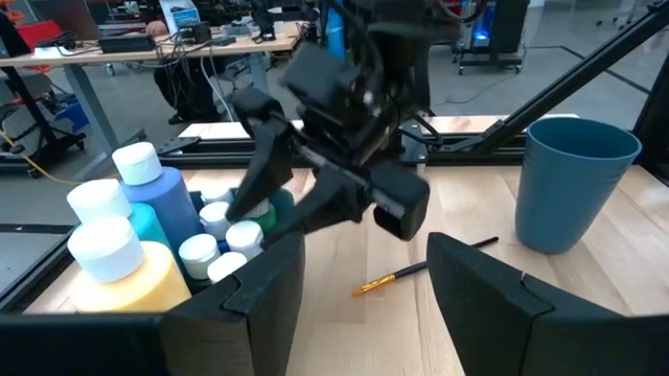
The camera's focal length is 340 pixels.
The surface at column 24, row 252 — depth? approx. 1713 millimeters
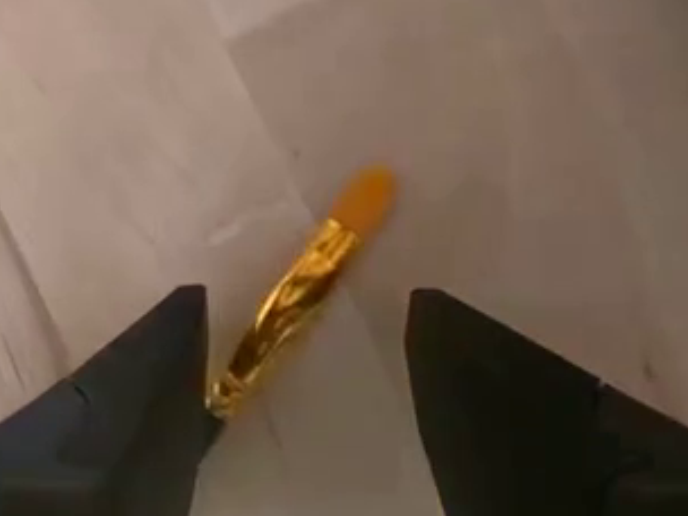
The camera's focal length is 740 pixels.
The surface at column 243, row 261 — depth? approx. 119 millimeters
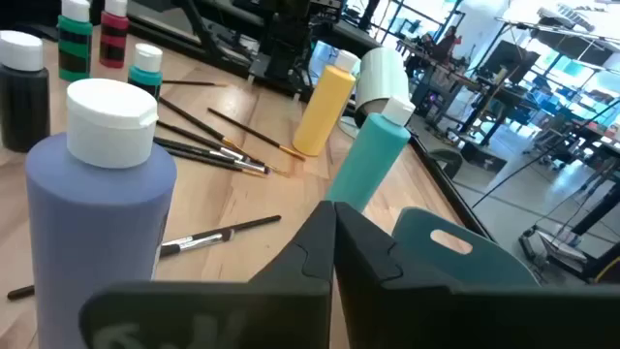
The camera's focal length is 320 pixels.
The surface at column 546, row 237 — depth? approx. 2667 millimeters
